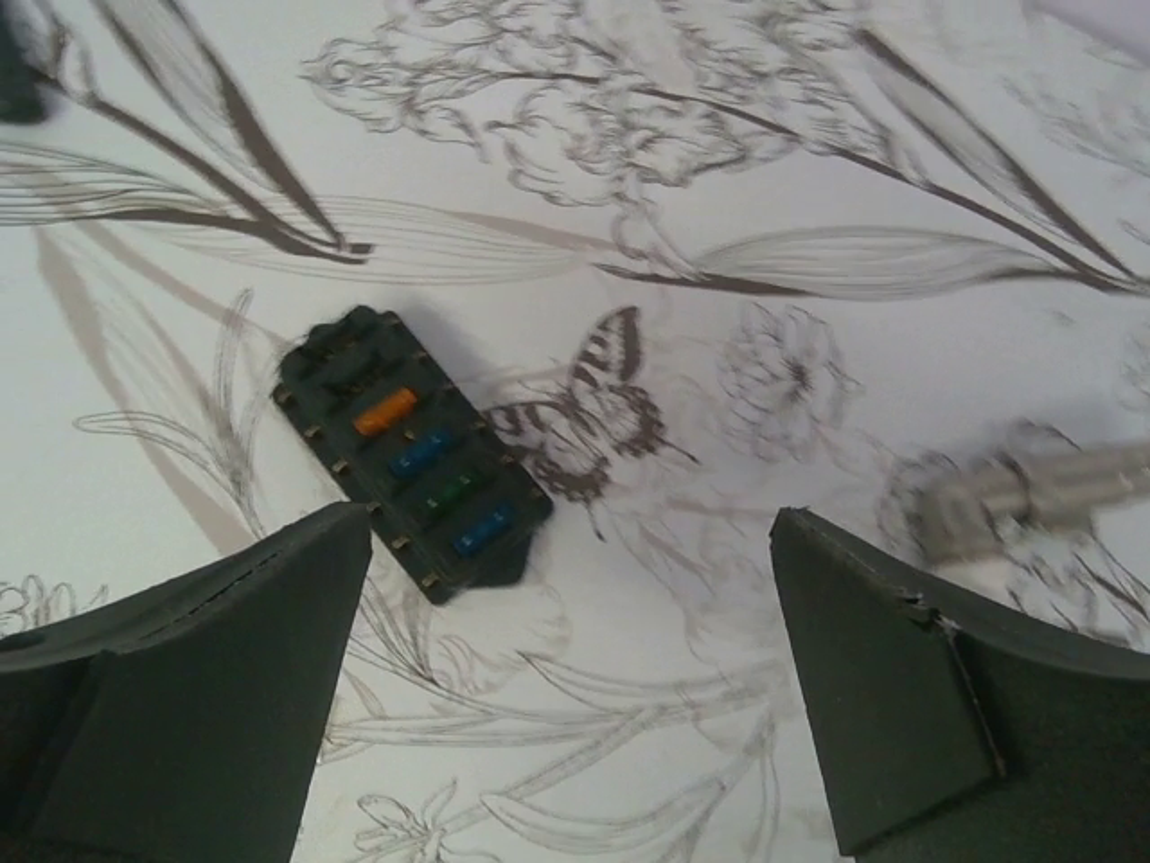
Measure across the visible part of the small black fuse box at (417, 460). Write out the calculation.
True size ≈ 10.6 cm
Edges: (311, 331), (516, 581)
Size in pixels = √((516 − 311)² + (581 − 331)²) = 323 px
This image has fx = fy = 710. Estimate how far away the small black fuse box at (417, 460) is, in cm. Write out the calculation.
Distance from the camera = focal length × true size ÷ size in pixels = 710 × 10.6 ÷ 323 = 23.3 cm
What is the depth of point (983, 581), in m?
0.262
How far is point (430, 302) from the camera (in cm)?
26.3
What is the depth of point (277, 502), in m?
0.237
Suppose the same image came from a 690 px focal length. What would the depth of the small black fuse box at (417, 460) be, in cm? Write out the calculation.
Distance from the camera = focal length × true size ÷ size in pixels = 690 × 10.6 ÷ 323 = 22.6 cm
